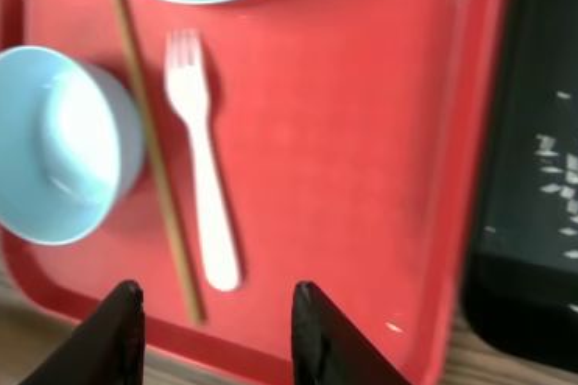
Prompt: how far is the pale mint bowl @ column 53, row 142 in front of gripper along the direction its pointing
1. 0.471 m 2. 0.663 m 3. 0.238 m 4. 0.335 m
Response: 3.

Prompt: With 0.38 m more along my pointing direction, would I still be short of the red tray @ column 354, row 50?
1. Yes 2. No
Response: 2.

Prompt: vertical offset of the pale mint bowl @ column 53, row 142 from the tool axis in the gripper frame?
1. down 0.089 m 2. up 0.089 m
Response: 1.

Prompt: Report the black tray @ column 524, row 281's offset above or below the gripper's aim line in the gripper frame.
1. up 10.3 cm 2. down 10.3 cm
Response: 2.

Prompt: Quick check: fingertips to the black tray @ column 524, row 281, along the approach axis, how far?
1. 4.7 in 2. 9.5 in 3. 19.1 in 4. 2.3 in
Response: 1.

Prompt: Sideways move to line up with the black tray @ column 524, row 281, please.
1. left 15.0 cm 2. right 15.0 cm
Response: 2.

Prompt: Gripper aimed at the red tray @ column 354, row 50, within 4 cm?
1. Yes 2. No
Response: 2.

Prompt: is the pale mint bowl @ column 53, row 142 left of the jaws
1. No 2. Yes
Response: 2.

